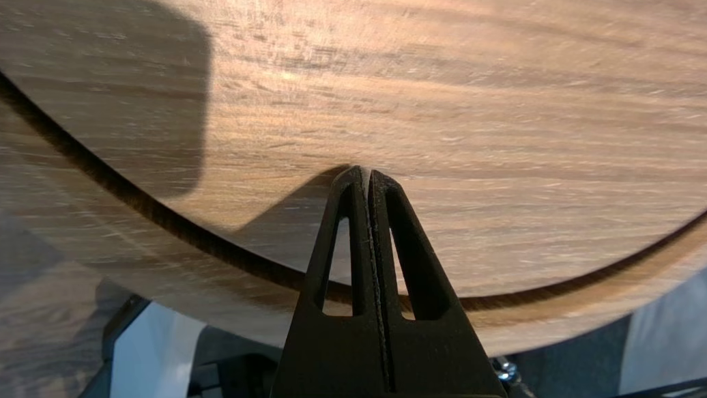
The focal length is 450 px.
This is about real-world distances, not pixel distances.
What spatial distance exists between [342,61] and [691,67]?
13.2 centimetres

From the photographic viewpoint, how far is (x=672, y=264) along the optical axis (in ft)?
0.570

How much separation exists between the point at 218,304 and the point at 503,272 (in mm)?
99

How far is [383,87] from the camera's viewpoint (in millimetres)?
129

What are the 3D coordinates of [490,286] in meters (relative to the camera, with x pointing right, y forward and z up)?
(0.048, 0.160, -0.031)

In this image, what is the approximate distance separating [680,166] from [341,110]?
13.6cm

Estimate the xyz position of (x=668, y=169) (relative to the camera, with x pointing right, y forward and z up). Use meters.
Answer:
(0.119, 0.172, 0.011)

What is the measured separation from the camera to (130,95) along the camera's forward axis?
103 millimetres

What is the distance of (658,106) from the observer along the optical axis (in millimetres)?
164

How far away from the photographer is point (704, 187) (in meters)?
0.179

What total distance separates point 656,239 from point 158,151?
18.4 cm

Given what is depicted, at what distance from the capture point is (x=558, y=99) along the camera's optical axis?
5.93 inches

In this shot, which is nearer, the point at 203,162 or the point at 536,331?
the point at 203,162

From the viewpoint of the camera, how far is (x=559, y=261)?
16.6 centimetres

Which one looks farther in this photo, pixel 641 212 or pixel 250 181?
pixel 641 212

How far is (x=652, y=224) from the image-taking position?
17.6 cm

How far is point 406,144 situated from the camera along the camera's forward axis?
13.8 centimetres

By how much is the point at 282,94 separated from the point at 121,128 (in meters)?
0.041

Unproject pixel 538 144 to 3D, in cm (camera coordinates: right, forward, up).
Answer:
(6.3, 15.3, 1.9)

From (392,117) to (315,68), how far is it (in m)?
0.028
